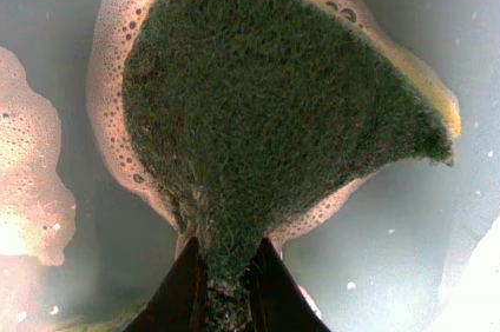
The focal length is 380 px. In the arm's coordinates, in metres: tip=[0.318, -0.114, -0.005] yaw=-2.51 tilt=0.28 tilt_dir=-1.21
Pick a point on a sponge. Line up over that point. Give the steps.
Sponge: pixel (260, 120)
Where the gripper would land: (224, 256)
Offset right in the image ≈ 0.007 m
Offset up in the image ≈ 0.036 m
Image right, in the arm's axes = (cos(yaw), sin(yaw)) = (cos(-2.51), sin(-2.51)) = (-0.807, -0.590)
Image up, in the arm's axes = (-sin(yaw), cos(yaw)) = (0.590, -0.807)
Move = offset right * image right + offset up * image up = 0.007 * (-0.807, -0.590) + 0.036 * (0.590, -0.807) = (0.016, -0.033) m
Target = tip + move = (0.318, -0.114) + (0.016, -0.033) = (0.334, -0.147) m
Length of the move = sqrt(0.016^2 + (-0.033)^2) = 0.037 m
Already lined up (within 0.02 m)? 0.037 >= 0.02, so no
